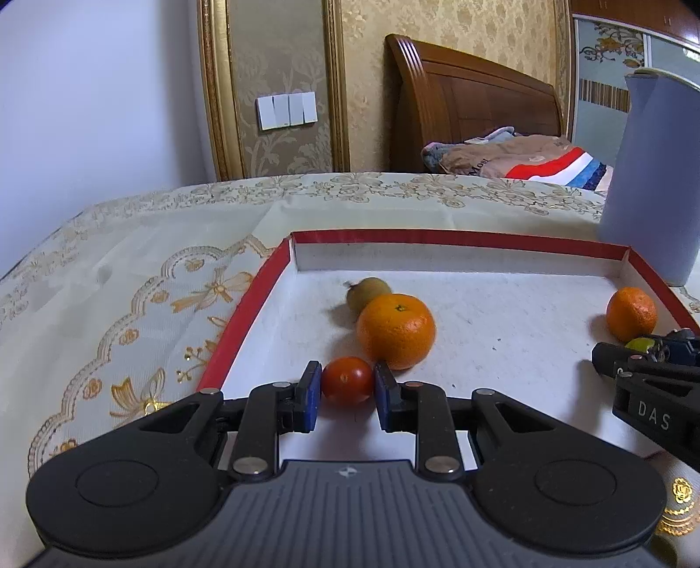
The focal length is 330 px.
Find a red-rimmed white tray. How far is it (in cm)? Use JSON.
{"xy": [455, 238], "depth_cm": 25.0}
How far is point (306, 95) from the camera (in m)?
0.795
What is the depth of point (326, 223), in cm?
35.2
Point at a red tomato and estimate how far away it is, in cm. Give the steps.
Location: (349, 379)
Edges: (347, 356), (347, 406)
Span in the image = 406 − 356 = 50 px
True span ≈ 2.3 cm
Depth = focal length × true span ÷ span in the image = 330 × 2.3 ÷ 50 = 15.2 cm
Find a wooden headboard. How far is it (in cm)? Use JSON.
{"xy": [473, 101], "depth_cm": 117.2}
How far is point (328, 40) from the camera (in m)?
0.746
